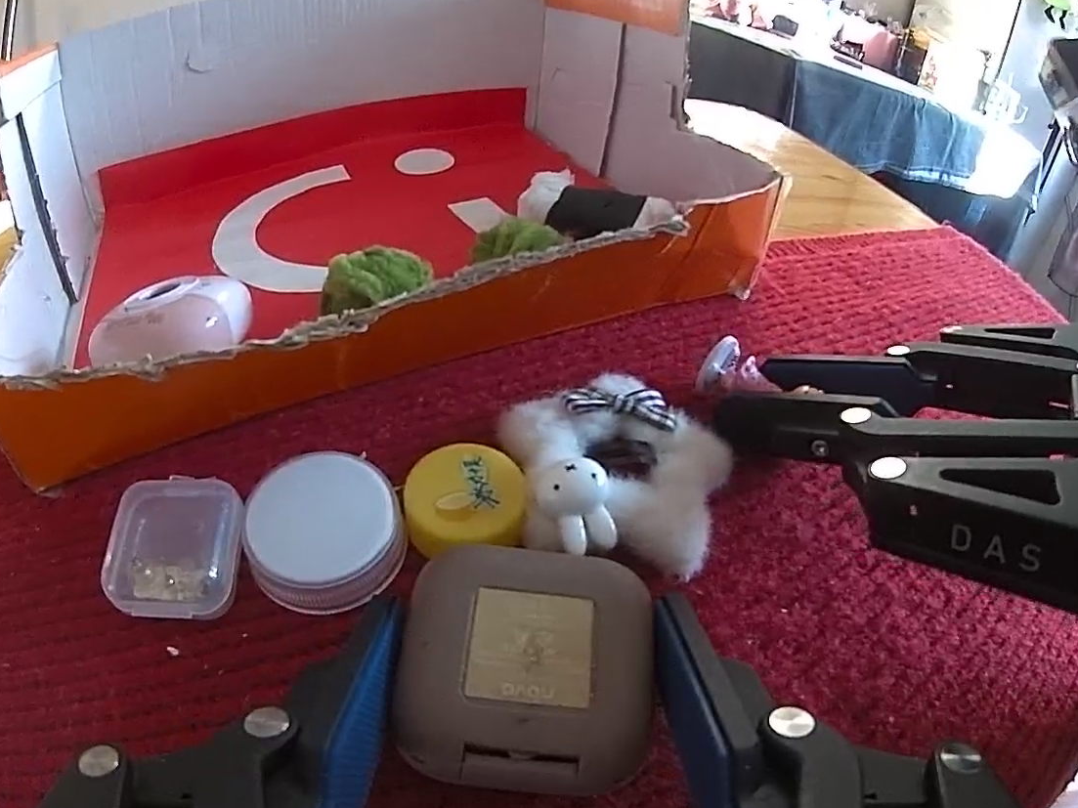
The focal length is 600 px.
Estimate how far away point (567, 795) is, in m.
0.093
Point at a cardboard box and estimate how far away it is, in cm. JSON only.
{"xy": [594, 55], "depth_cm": 25.4}
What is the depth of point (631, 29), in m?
0.222
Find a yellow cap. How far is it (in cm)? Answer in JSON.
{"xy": [464, 495], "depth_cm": 13.2}
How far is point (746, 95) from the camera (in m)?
0.790
